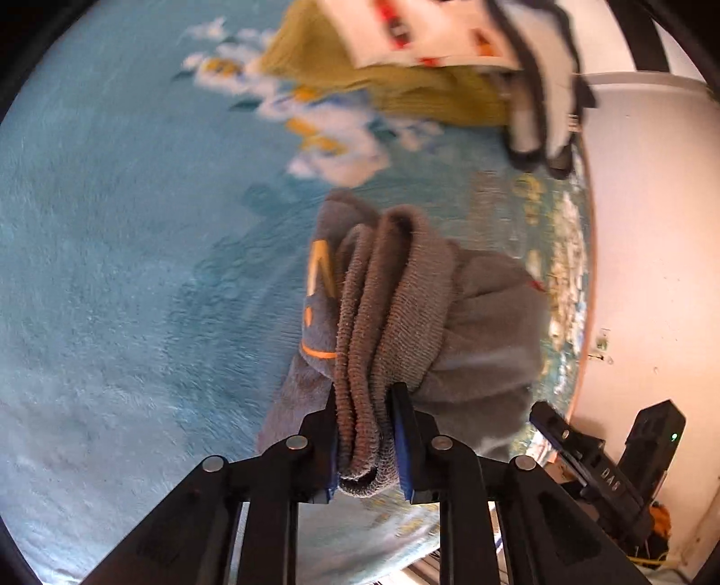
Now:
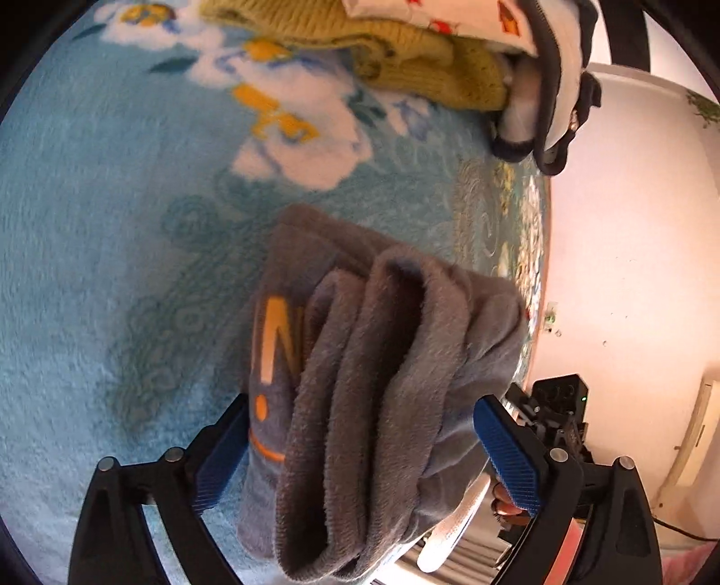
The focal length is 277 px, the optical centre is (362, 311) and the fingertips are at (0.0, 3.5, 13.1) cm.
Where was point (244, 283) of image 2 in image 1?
[294, 239]
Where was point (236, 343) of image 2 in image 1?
[283, 276]
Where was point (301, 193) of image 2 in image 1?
[335, 187]
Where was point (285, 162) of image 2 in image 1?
[323, 168]
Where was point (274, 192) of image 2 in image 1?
[316, 186]
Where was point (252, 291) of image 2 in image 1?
[299, 245]
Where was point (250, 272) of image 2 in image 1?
[299, 232]
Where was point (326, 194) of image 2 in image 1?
[354, 190]
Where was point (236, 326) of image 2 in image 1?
[285, 265]
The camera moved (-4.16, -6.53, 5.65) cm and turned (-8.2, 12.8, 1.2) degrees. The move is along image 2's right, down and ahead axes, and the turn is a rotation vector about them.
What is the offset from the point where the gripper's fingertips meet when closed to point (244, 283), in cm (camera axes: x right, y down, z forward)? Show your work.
Match in image 1: (294, 239)
Lens distortion: small
With the camera's turn undone = (294, 239) rotated by (8.2, -12.8, -1.2) degrees = (215, 188)
Parallax in y = 188 - 283 = -95 px
Pixels from centre = 188 - 311 = -123 px
Depth = (focal length * move down - pixels from centre * move ahead) / parallax = (277 * (-6.53) - (-123) * 5.65) / (-95) = (-1808.81 - (-694.95)) / (-95) = -1113.86 / (-95) = 11.7 cm
Right of the camera: about -5.4 cm
Down from the camera: about -1.3 cm
From the fingertips = (right, down, depth) - fingertips = (-5.4, -1.3, 11.7) - (0.0, 3.5, 13.1) = (-5.4, -4.8, -1.4) cm
Between the fingers? no
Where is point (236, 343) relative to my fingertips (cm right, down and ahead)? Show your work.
Match in image 1: (283, 276)
Lens distortion: small
With the camera's turn undone = (283, 276) rotated by (8.2, -12.8, -1.2) degrees = (205, 232)
Parallax in y = 232 - 343 = -111 px
Pixels from centre = 232 - 311 = -79 px
Depth = (focal length * move down - pixels from centre * move ahead) / parallax = (277 * (-6.53) - (-79) * 5.65) / (-111) = (-1808.81 - (-446.35)) / (-111) = -1362.46 / (-111) = 12.3 cm
Right of the camera: about -6.1 cm
Down from the camera: about 1.5 cm
From the fingertips = (right, down, depth) - fingertips = (-6.1, 1.5, 12.3) - (0.0, 3.5, 13.1) = (-6.1, -2.0, -0.8) cm
Between the fingers? no
